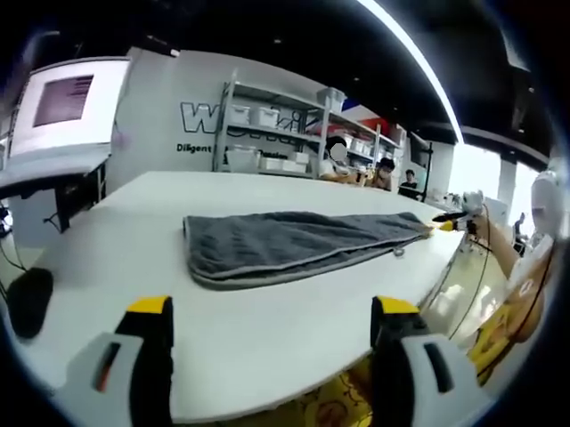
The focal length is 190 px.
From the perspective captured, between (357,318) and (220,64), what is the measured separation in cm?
324.9

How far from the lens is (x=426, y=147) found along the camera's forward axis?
5.532ft

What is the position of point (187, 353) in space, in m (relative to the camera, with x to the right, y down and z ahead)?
(-0.069, 0.105, 0.097)

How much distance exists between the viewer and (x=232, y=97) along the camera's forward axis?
7.714 ft

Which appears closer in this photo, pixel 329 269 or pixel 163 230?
pixel 329 269

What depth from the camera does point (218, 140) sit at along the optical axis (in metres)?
2.501

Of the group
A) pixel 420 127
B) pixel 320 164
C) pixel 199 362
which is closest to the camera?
pixel 199 362

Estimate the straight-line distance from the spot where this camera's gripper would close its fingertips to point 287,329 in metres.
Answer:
0.055

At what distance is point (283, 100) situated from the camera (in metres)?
2.529

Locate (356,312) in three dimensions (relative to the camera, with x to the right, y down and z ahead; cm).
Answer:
(8.2, 10.5, 16.5)

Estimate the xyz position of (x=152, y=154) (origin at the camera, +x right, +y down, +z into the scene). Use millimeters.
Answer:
(-1781, -829, 2099)

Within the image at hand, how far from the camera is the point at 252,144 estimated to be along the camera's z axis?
283.1 centimetres

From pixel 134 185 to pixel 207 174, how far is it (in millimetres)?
484

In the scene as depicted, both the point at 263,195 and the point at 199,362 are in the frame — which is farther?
the point at 263,195

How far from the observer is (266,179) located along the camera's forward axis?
1.120 m

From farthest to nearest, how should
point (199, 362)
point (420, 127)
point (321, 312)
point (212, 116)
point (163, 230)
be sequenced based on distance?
1. point (420, 127)
2. point (212, 116)
3. point (163, 230)
4. point (321, 312)
5. point (199, 362)

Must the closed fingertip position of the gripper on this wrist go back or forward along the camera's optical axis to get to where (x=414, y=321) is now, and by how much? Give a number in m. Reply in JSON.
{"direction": "back", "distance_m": 0.061}

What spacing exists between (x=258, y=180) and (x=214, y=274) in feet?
2.937

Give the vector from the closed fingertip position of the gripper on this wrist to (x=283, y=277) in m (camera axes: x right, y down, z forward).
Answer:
(0.008, 0.025, 0.087)

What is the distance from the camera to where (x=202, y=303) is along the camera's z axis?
15.4cm

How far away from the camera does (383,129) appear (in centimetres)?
433.8

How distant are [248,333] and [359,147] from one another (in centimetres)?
370.0

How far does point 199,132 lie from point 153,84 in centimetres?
110.1

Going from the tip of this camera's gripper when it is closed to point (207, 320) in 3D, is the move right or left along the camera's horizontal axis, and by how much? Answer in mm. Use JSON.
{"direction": "left", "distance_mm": 60}

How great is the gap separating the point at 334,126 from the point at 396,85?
1718 mm

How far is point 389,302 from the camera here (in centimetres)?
8.6
